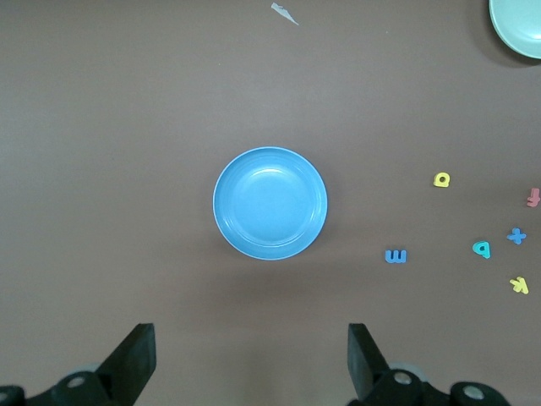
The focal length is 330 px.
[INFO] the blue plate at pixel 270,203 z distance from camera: 0.585 m
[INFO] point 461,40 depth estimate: 0.546 m
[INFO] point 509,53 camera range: 0.548 m
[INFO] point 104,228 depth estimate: 0.602 m
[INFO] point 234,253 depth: 0.605 m
